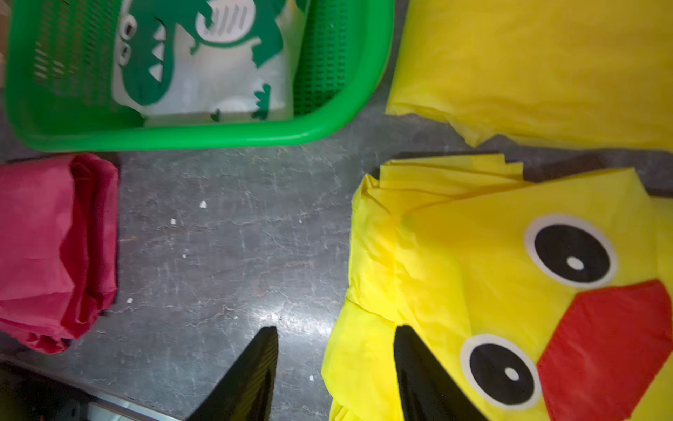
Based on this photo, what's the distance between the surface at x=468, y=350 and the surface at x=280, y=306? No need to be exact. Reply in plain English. Looks like 179 mm.
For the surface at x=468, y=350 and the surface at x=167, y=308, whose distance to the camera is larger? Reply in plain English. The farther one is the surface at x=167, y=308.
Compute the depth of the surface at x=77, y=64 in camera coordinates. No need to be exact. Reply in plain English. Roughly 273 mm from the viewpoint.
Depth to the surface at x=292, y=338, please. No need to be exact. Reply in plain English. 250 mm.
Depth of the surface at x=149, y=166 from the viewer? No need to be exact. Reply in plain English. I'd say 312 mm.
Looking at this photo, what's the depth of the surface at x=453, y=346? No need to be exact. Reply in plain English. Approximately 191 mm.
